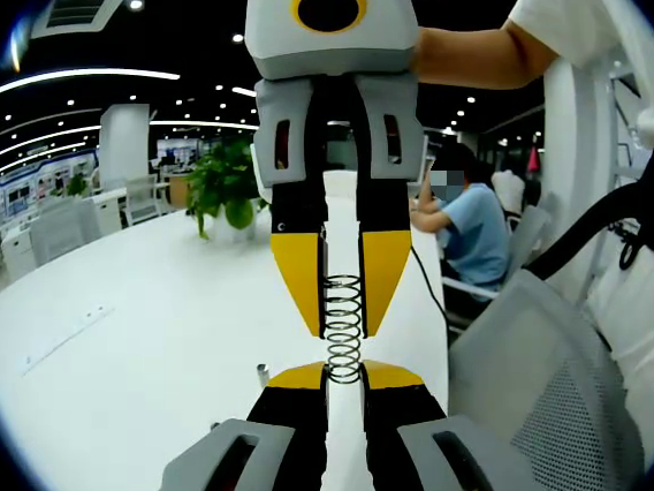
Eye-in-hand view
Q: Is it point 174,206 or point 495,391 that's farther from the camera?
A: point 174,206
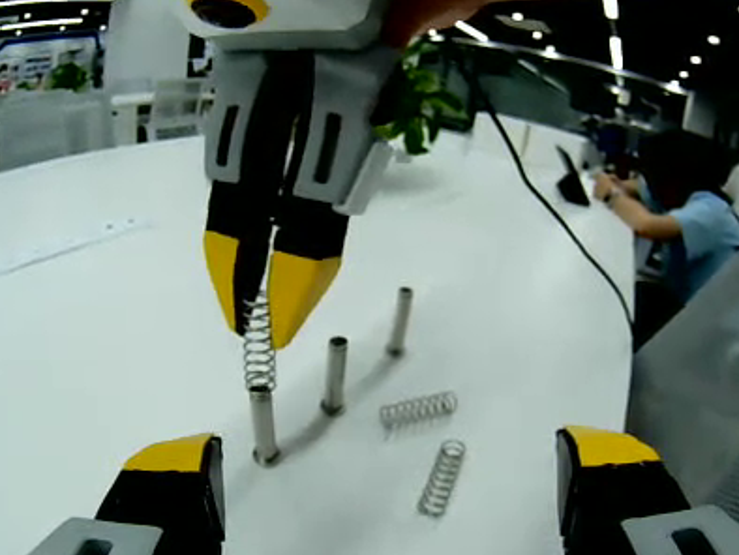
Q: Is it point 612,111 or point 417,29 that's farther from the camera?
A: point 612,111
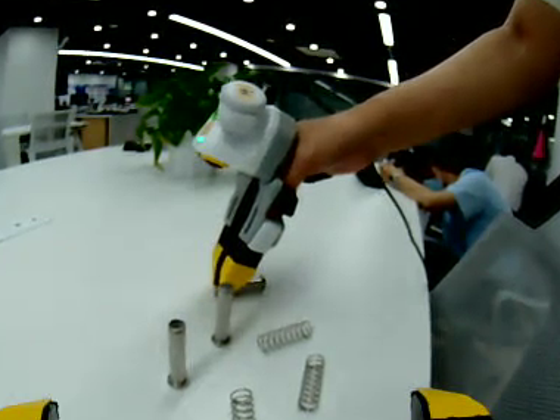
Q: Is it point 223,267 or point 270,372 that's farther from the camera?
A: point 223,267
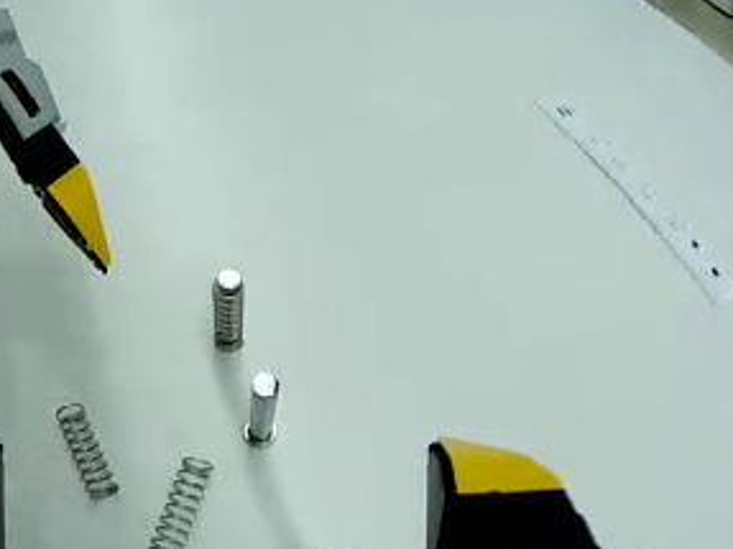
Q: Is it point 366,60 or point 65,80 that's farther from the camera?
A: point 366,60
